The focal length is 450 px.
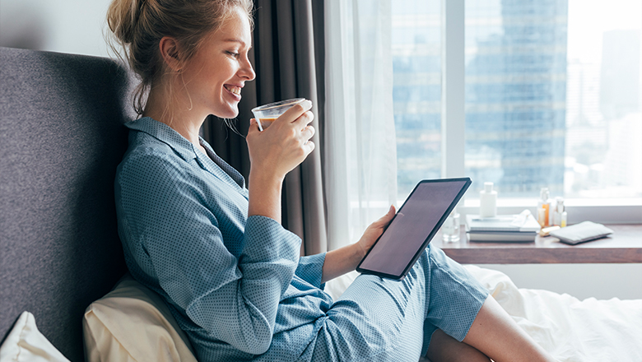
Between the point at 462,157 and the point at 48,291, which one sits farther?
the point at 462,157

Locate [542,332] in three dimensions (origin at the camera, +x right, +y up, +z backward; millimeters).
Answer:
(577, -395, -1163)

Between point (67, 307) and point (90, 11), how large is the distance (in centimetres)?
83

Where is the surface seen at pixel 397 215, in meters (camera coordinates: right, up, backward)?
(0.20, -0.09, -1.20)

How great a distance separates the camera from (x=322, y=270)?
4.05 ft

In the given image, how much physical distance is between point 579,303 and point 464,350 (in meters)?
0.53

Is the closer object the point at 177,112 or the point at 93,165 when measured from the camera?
the point at 93,165

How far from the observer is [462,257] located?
1.81m

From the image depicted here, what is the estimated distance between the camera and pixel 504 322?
3.33ft

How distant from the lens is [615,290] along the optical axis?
2074 millimetres

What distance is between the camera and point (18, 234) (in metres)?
0.64

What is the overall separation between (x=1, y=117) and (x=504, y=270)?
2065mm

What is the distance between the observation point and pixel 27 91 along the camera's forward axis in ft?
2.29

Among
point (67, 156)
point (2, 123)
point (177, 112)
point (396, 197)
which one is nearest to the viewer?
point (2, 123)

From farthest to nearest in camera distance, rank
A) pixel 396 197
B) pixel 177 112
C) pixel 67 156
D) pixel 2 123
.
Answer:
pixel 396 197 → pixel 177 112 → pixel 67 156 → pixel 2 123

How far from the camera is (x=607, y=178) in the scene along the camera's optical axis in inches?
87.4

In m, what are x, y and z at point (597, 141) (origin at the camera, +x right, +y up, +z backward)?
(1.35, 0.19, -2.19)

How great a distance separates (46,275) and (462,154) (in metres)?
1.87

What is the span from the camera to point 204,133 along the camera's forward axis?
1968 millimetres

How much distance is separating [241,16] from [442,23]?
4.13 ft

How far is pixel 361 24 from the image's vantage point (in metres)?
1.94

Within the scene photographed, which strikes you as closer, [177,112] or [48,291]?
[48,291]

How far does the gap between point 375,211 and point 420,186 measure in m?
0.84
